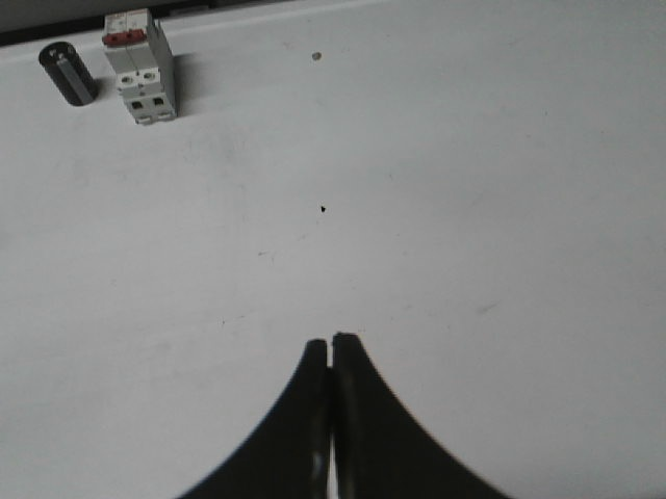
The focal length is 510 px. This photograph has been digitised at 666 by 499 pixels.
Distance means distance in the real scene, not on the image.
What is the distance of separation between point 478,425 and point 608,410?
0.254 ft

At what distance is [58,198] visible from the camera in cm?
41.2

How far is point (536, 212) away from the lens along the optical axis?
37.8 centimetres

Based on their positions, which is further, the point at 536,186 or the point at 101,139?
the point at 101,139

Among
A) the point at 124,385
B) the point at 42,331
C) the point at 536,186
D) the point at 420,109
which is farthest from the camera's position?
the point at 420,109

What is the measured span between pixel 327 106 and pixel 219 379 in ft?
0.805

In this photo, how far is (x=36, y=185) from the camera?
1.378 ft

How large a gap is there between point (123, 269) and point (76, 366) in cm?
7.3

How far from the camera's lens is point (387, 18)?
0.497 m

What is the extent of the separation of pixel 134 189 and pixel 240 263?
0.376ft

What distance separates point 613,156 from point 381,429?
0.397m

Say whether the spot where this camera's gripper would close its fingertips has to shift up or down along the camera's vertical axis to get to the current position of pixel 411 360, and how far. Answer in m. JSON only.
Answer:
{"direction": "down", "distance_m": 0.047}

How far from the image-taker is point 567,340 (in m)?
0.329

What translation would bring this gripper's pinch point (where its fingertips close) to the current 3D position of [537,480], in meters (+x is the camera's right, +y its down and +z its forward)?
(0.114, 0.105, 0.174)

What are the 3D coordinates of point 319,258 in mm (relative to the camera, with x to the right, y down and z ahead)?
(-7, 15, 371)

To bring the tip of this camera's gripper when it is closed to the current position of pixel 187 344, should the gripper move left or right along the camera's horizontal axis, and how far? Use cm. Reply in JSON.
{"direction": "left", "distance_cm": 9.8}

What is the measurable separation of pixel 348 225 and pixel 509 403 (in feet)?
0.532

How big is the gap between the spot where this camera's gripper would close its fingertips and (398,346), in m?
0.225

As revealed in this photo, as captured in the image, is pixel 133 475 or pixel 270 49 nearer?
pixel 133 475

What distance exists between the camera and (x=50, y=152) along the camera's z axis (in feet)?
1.433

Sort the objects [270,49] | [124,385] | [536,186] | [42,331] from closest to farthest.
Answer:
[124,385]
[42,331]
[536,186]
[270,49]

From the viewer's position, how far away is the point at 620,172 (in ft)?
1.284

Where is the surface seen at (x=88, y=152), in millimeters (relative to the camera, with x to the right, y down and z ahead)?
(-202, -72, 434)

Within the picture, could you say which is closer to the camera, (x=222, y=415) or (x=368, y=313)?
(x=222, y=415)

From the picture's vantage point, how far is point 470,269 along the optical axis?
35.9cm

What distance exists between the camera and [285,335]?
0.343 meters

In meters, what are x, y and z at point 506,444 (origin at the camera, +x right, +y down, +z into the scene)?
(0.103, 0.121, 0.301)
